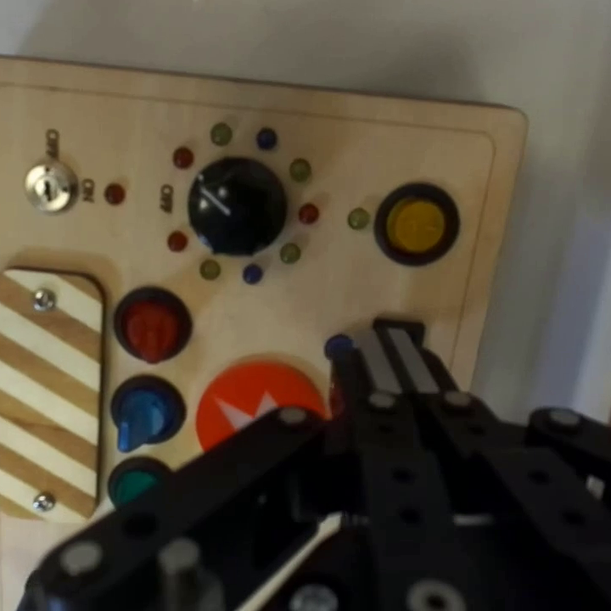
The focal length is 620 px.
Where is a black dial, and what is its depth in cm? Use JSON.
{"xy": [236, 205], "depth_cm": 16.2}
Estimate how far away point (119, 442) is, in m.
0.175
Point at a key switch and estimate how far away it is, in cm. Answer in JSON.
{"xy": [50, 187], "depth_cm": 16.9}
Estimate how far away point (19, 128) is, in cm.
16.6
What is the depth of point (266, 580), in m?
0.113
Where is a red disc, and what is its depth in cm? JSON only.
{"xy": [255, 398], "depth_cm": 18.6}
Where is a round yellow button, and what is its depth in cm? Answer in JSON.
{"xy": [417, 226], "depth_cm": 16.9}
